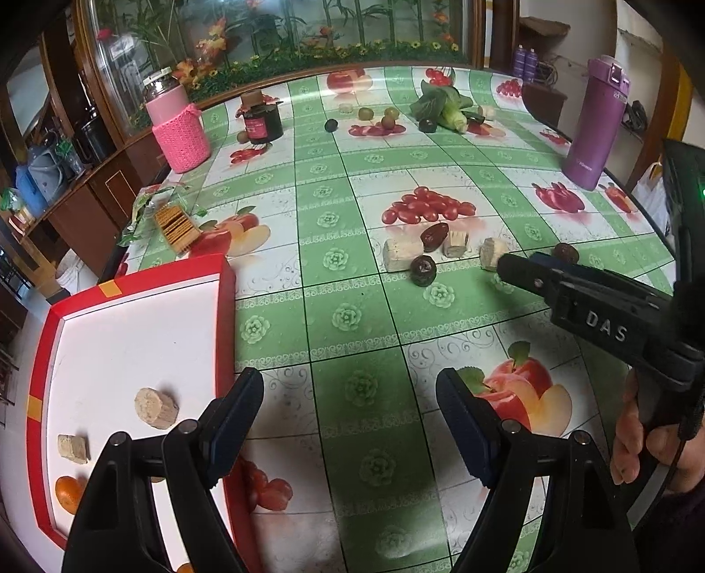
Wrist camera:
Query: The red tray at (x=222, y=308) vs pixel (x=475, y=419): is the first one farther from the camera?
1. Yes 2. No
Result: 1
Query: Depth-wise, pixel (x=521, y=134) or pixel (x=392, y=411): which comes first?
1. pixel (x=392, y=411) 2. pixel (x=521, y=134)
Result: 1
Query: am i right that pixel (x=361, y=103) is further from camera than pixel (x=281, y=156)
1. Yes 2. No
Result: 1
